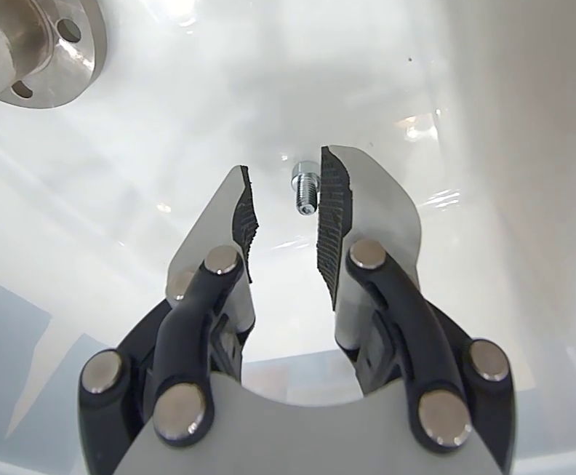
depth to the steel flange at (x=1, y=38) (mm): 82
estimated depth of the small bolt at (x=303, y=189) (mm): 135
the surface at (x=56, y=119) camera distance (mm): 129
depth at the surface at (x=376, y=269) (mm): 84
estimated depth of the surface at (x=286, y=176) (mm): 143
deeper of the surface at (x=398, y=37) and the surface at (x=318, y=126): surface at (x=318, y=126)
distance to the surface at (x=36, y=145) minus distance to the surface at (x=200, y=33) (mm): 40
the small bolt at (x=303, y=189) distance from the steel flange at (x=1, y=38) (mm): 97
